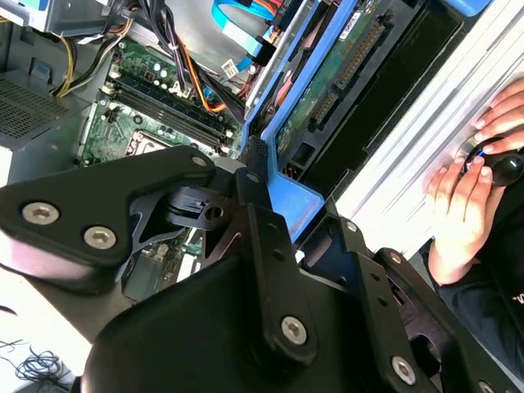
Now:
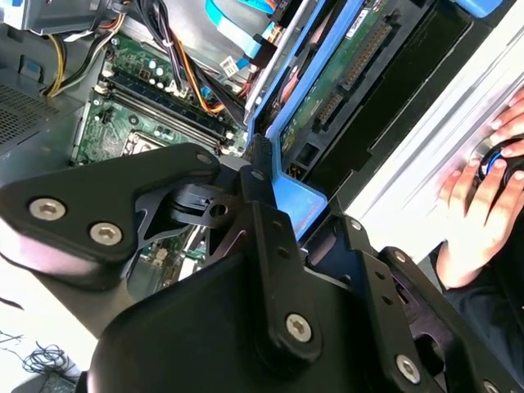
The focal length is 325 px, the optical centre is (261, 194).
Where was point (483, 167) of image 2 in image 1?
[468, 164]
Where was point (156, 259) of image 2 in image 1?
[157, 254]
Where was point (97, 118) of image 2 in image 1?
[103, 117]
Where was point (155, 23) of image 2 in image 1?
[162, 28]
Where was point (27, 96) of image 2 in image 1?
[38, 95]
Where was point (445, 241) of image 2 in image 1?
[434, 239]
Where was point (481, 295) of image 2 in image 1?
[473, 290]
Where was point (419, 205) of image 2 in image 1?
[409, 202]
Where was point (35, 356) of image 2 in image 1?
[29, 363]
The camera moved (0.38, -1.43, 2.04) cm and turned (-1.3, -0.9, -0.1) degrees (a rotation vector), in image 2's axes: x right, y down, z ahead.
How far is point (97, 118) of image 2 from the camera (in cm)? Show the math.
Same point in image 1: (103, 117)
Lens distortion: small
Without the rotation = (103, 117) rotated by (1.3, 0.9, 0.1) degrees = (109, 110)
Parallax in x = 109 − 97 = 12 px
Pixels from centre = 109 − 261 = -152 px
Depth = (focal length × move right − pixels from centre × move ahead) ÷ parallax = (325 × 0.38 − (-152) × 2.04) ÷ 12 = (123.5 − (-310.08)) ÷ 12 = 433.58 ÷ 12 = 36.1 cm
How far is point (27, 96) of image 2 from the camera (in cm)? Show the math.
Same point in image 1: (38, 95)
Lens distortion: small
Without the rotation = (38, 95) rotated by (1.3, 0.9, 0.1) degrees = (44, 88)
Parallax in x = 44 − 27 = 17 px
Pixels from centre = 44 − 261 = -217 px
Depth = (focal length × move right − pixels from centre × move ahead) ÷ parallax = (325 × 0.38 − (-217) × 2.04) ÷ 17 = (123.5 − (-442.68)) ÷ 17 = 566.18 ÷ 17 = 33.3 cm
